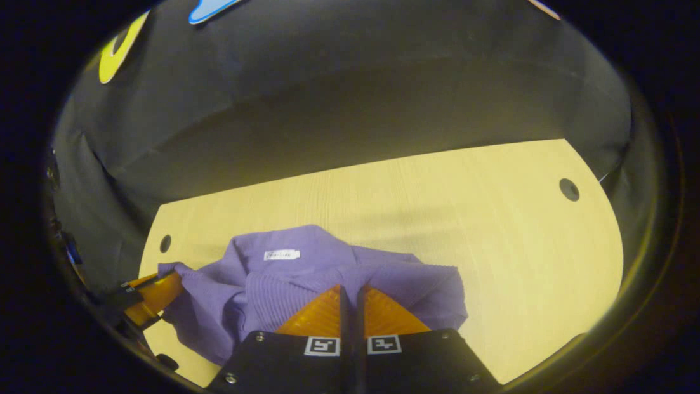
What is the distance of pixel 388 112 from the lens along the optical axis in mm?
270

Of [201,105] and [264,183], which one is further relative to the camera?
[264,183]

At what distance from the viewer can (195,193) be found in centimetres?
43.2

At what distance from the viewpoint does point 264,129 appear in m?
0.292

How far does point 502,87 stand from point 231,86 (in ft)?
1.352

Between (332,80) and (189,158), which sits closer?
(332,80)

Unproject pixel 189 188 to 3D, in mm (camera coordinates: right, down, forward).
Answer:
(-426, -22, 417)

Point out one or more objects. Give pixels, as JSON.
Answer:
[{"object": "garment", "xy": [299, 276]}]

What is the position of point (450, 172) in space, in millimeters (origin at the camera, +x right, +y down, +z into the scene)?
(162, -45, 299)

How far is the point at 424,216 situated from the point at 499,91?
259 mm

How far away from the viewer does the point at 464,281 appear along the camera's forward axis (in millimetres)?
196

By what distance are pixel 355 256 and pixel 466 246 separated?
14.3 centimetres

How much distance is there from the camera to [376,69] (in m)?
0.212

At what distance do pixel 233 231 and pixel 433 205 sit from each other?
340 millimetres

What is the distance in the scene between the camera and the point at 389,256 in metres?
0.235

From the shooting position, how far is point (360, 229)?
0.277 metres

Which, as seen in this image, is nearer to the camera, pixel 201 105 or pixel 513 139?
pixel 201 105

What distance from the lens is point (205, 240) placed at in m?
0.326
